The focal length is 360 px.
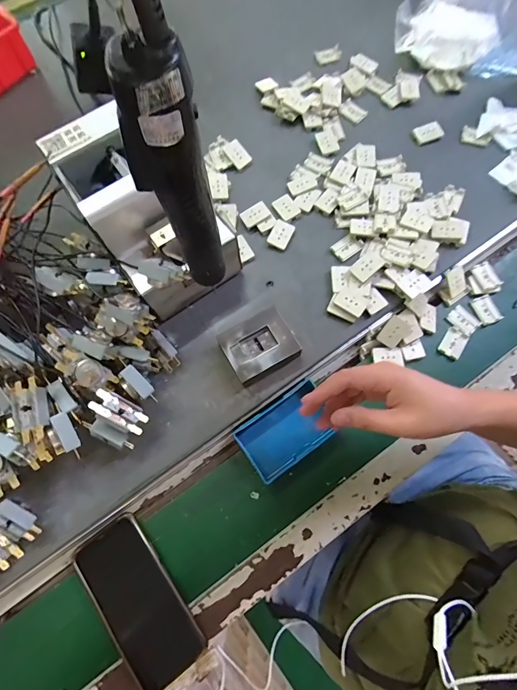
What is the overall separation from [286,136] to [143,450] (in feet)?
1.567

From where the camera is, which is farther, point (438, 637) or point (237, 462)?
point (237, 462)

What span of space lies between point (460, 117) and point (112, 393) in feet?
1.978

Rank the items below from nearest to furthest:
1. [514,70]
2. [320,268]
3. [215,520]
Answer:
[215,520], [320,268], [514,70]

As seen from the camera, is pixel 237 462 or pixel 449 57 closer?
pixel 237 462

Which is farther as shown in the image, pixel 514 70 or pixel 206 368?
pixel 514 70

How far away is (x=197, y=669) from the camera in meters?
0.470

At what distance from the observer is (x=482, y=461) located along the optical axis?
1.753 ft

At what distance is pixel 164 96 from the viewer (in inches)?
6.69

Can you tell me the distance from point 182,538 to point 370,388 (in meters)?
0.278

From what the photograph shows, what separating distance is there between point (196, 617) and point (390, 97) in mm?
722

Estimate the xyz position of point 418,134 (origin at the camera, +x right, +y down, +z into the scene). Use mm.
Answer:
(226, -299, 505)

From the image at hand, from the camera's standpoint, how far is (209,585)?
0.390 meters

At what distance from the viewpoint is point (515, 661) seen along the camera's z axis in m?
0.241

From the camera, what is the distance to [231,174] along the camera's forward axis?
0.520 m

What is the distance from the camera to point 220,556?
0.401 metres

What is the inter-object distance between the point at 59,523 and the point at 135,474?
0.090 meters

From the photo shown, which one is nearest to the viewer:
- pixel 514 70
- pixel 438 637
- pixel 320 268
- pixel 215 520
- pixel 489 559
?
pixel 438 637

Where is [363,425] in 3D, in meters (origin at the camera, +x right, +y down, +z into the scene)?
(0.092, 0.071, 0.312)

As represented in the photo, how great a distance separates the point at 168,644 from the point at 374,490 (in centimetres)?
26.9

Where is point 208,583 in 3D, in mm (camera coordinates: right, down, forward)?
(-55, 262, 391)

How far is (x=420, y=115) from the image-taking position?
0.539m

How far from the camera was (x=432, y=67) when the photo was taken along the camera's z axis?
532 millimetres
